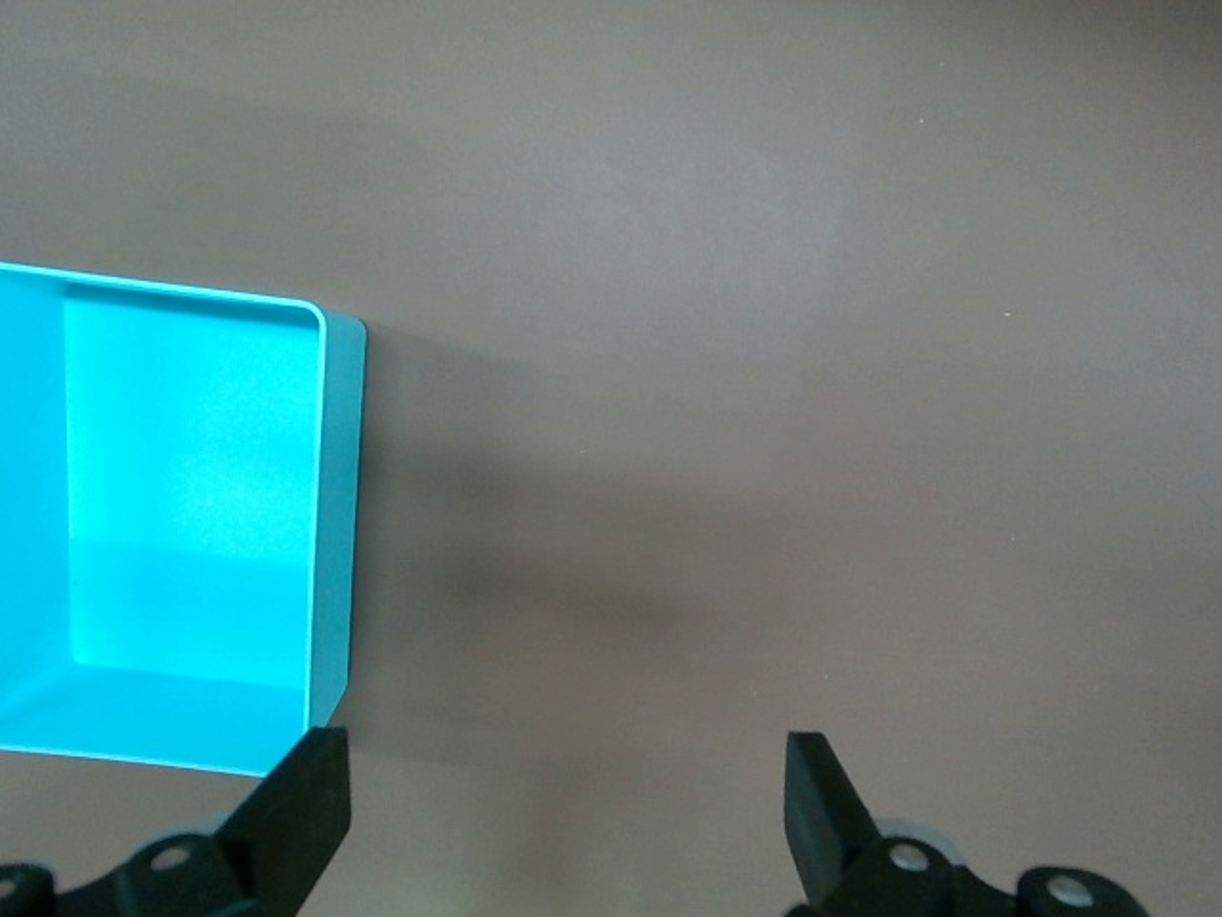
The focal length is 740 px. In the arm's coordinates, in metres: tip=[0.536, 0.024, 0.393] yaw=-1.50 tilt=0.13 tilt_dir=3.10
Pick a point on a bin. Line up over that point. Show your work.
Bin: pixel (338, 516)
Spot straight below the gripper: (611, 433)
Gap right in the picture ≈ -0.193 m
Gap up in the picture ≈ -0.047 m
Picture right, in the arm's axes = (cos(yaw), sin(yaw)) = (cos(-1.50), sin(-1.50)) = (0.071, -0.997)
Picture up, in the arm's axes = (-sin(yaw), cos(yaw)) = (0.997, 0.071)
Move = gap right · picture right + gap up · picture up = -0.193 · (0.071, -0.997) + (-0.047) · (0.997, 0.071) = (-0.061, 0.189) m
New position = tip + move = (0.536, 0.024) + (-0.061, 0.189) = (0.475, 0.213) m
Length of the move = √((-0.061)² + 0.189²) = 0.199 m
Lined up before the move (within 0.02 m)? 0.199 ≥ 0.02, so no
